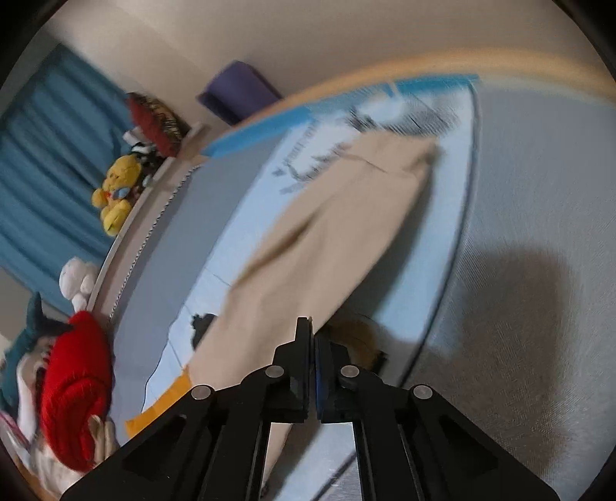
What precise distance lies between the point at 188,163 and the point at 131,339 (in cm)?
79.3

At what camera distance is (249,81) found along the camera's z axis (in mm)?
691

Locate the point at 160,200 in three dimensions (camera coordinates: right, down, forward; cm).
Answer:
(-66.2, -26.9, 89.4)

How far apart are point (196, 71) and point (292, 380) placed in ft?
3.511

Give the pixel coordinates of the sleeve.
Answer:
[339,239]

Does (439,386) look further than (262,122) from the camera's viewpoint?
No

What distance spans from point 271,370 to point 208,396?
0.083ft

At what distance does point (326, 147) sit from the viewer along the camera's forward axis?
0.955ft

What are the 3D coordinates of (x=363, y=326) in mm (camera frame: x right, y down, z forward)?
(37, 43, 153)

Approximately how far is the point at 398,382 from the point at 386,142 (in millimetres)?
200

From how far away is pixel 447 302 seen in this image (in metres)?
0.127

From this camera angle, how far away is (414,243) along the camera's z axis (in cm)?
15.8

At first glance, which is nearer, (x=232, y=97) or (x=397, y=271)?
(x=397, y=271)

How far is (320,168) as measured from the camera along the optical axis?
0.906 ft

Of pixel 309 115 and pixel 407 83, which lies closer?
pixel 407 83

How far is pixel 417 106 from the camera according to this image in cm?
21.1

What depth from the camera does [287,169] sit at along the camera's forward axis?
332 millimetres

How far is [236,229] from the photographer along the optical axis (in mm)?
340
